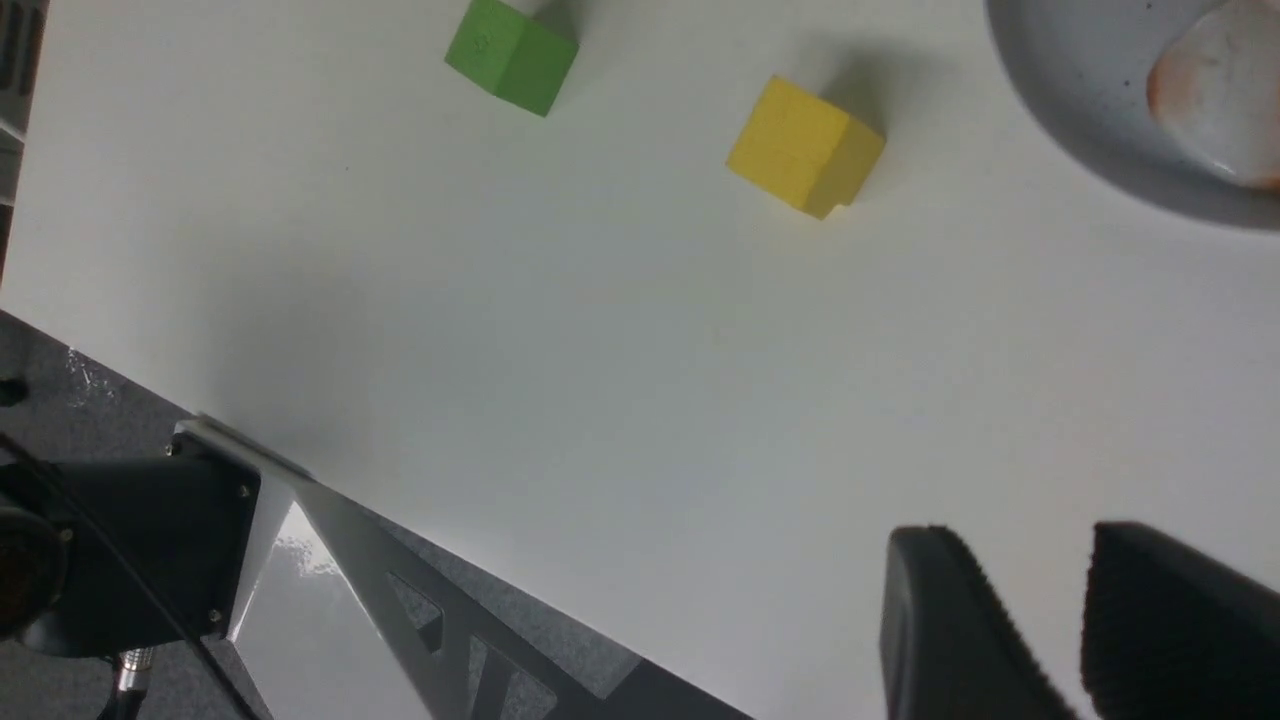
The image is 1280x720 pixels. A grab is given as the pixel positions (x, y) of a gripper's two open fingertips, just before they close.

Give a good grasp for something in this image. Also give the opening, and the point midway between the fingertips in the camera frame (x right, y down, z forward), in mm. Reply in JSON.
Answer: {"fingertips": [[809, 248], [816, 70]], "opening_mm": 65, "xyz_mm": [56, -79, 332]}

